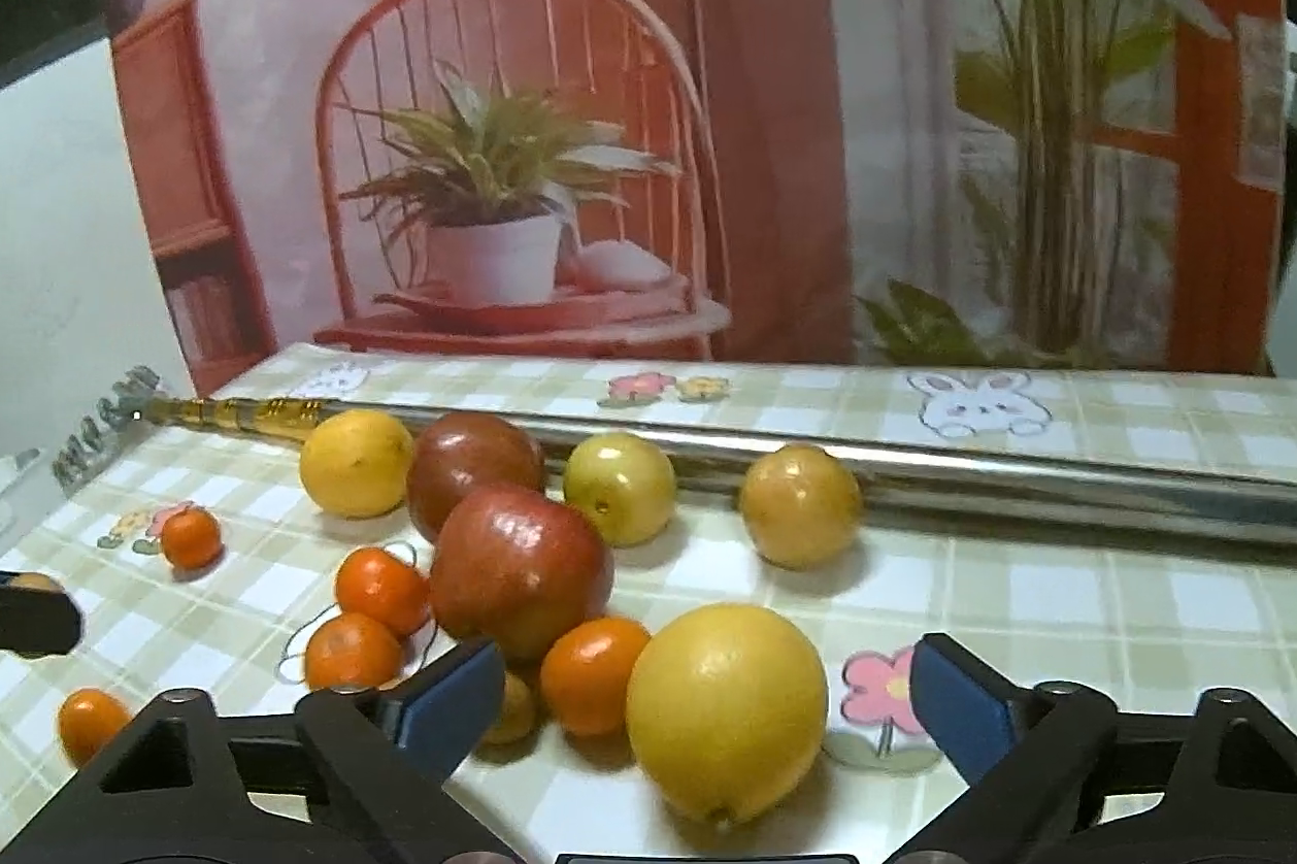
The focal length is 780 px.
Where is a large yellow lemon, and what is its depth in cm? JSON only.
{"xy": [728, 711], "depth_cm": 18.4}
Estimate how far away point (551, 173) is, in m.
0.648
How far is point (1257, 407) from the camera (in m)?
0.369
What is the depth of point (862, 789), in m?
0.208
